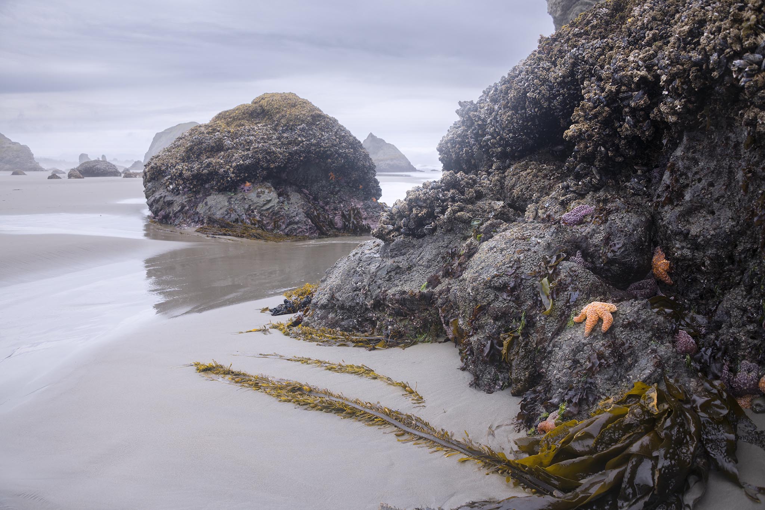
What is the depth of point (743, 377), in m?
2.256
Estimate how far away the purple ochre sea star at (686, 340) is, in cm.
243.8
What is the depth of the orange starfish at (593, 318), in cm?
262.3
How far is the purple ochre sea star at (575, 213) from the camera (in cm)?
336.1
